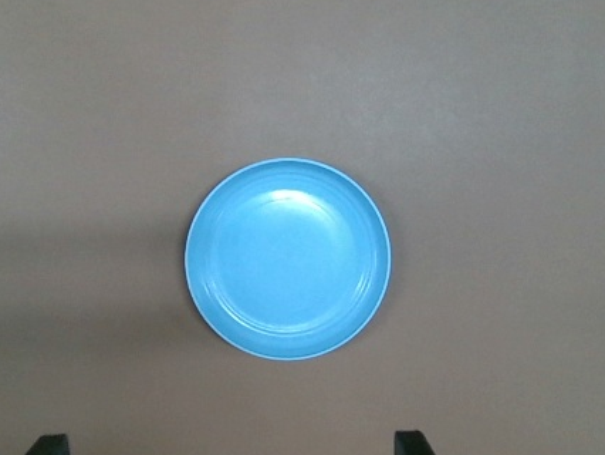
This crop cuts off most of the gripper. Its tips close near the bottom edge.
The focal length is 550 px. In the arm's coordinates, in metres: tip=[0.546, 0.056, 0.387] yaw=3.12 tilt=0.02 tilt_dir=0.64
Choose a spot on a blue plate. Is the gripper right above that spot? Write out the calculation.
Blue plate: pixel (287, 250)
Where the gripper would land: (262, 250)
Gap right in the picture ≈ 0.025 m
Gap up in the picture ≈ -0.001 m
Picture right, in the arm's axes = (cos(yaw), sin(yaw)) = (cos(3.12), sin(3.12)) = (-1.000, 0.022)
Picture up, in the arm's axes = (-sin(yaw), cos(yaw)) = (-0.022, -1.000)
Move = gap right × picture right + gap up × picture up = 0.025 × (-1.000, 0.022) + (-0.001) × (-0.022, -1.000) = (-0.025, 0.002) m
New position = tip + move = (0.546, 0.056) + (-0.025, 0.002) = (0.521, 0.058) m
Length of the move = √((-0.025)² + 0.002²) = 0.025 m
Lined up (within 0.02 m)? 0.025 ≥ 0.02, so no
